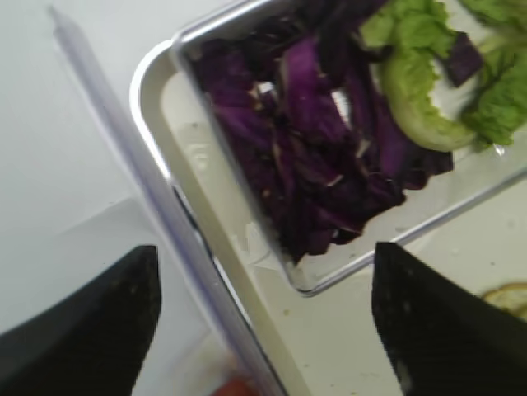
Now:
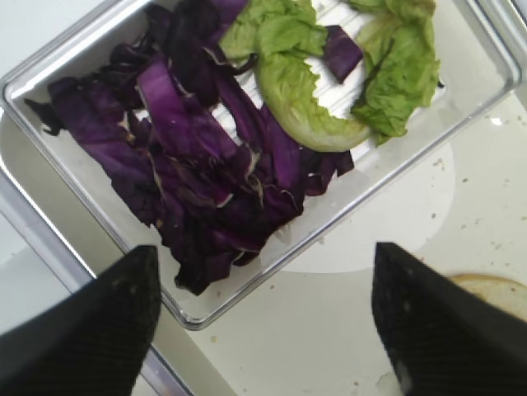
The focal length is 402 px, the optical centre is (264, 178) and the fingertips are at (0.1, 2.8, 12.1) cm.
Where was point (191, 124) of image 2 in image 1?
[315, 103]
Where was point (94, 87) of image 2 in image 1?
[230, 53]
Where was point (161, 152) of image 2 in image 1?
[285, 125]
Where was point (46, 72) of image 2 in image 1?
[208, 26]
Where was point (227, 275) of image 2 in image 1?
[325, 251]
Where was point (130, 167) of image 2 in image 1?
[255, 134]
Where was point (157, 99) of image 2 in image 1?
[298, 73]
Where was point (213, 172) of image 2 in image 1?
[326, 152]
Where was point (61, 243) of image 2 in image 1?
[174, 199]
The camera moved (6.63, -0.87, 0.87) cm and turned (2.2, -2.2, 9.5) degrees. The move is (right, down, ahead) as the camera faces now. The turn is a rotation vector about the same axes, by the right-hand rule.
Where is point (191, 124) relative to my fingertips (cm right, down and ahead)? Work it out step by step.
Same point in image 1: (315, 103)
Lens distortion: small
Corrected for the turn = (315, 103) rotated by (-2.2, 2.2, -9.5) degrees = (318, 110)
Parallax in x = 318 - 191 = 127 px
Pixels from centre = 318 - 264 = 54 px
Depth = (focal length × move right - pixels from centre × move ahead) / parallax = (402 × 6.63 - 54 × 0.87) / 127 = (2665.26 - 46.98) / 127 = 2618.28 / 127 = 20.6 cm
Right of the camera = (x - centre x) × depth / focal length = (191 - 264) × 20.6 / 402 = -3.7 cm
Down from the camera = (y - centre y) × depth / focal length = (124 - 178) × 20.6 / 402 = -2.8 cm
Offset = (right, down, depth) - fingertips = (-3.7, -2.8, 20.6) - (0.1, 2.8, 12.1) = (-3.8, -5.6, 8.5) cm
Would closing now pinch that exact spot? no
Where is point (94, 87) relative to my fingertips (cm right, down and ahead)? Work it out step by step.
Same point in image 1: (230, 53)
Lens distortion: small
Corrected for the turn = (230, 53) rotated by (-2.2, 2.2, -9.5) degrees = (227, 76)
Parallax in x = 227 - 94 = 133 px
Pixels from centre = 227 - 264 = -37 px
Depth = (focal length × move right - pixels from centre × move ahead) / parallax = (402 × 6.63 - (-37) × 0.87) / 133 = (2665.26 - (-32.19)) / 133 = 2697.45 / 133 = 20.3 cm
Right of the camera = (x - centre x) × depth / focal length = (94 - 264) × 20.3 / 402 = -8.6 cm
Down from the camera = (y - centre y) × depth / focal length = (87 - 178) × 20.3 / 402 = -4.6 cm
Offset = (right, down, depth) - fingertips = (-8.6, -4.6, 20.3) - (0.1, 2.8, 12.1) = (-8.7, -7.4, 8.2) cm
Would closing now pinch that exact spot? no
